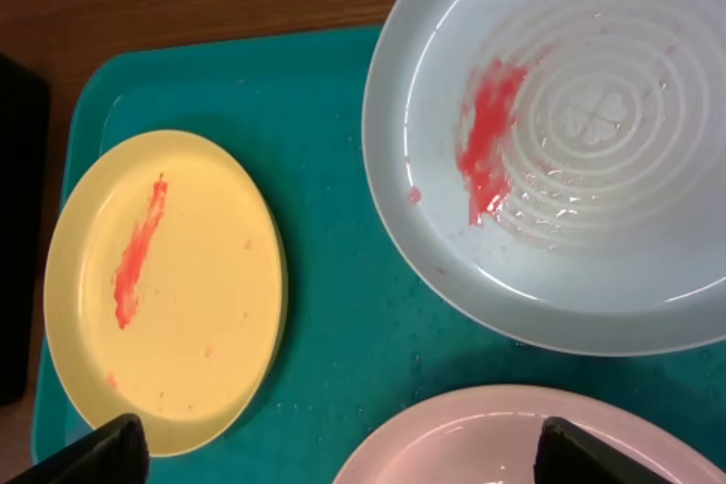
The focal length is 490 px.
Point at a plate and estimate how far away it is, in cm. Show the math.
Position in the image: (166, 280)
Opposite edges: (165, 132), (165, 454)
Apparent size = 454 - 132 = 322 px
Actual size ≈ 18.7 cm
Distance = focal length · actual size / apparent size = 490 · 18.7 / 322 = 28.5 cm
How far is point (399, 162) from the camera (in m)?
0.222
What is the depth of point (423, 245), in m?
0.216
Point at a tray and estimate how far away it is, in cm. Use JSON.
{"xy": [381, 348], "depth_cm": 23.6}
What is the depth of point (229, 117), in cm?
28.7
